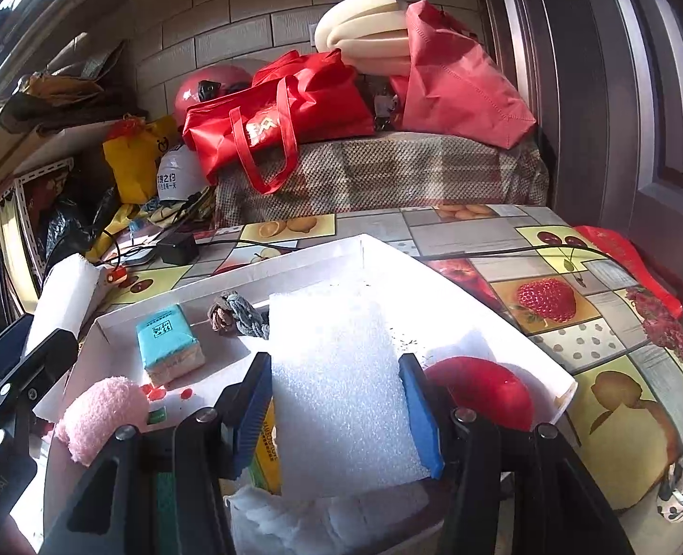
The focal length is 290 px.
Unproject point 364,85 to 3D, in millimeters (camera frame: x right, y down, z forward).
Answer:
(59, -470, 601)

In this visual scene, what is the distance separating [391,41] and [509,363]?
0.651 m

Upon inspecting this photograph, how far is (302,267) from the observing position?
0.937 feet

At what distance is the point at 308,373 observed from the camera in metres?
0.107

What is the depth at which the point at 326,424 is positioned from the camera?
0.092 m

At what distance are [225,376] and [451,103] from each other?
0.557 meters

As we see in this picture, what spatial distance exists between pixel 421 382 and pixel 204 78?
79.7 cm

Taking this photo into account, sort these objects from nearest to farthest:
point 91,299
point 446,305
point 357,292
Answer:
point 357,292
point 446,305
point 91,299

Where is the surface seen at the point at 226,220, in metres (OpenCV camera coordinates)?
(-0.261, -0.129, 0.617)

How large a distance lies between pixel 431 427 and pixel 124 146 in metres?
0.881

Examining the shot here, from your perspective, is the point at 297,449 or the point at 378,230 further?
the point at 378,230

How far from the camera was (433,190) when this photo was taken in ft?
1.776

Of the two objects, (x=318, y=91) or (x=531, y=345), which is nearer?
(x=531, y=345)

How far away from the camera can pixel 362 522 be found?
0.081 metres

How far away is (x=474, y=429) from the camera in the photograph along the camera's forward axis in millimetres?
68

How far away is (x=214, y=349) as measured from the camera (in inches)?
8.78

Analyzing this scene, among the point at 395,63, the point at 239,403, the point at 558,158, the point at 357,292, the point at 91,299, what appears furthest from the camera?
the point at 395,63

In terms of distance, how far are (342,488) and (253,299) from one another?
220 mm

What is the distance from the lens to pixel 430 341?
8.23 inches

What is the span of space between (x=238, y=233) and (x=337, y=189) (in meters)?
0.223

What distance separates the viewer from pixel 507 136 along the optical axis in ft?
1.413

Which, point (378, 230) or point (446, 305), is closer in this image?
point (446, 305)

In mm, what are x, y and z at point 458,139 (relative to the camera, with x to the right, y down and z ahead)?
(225, -264, 482)
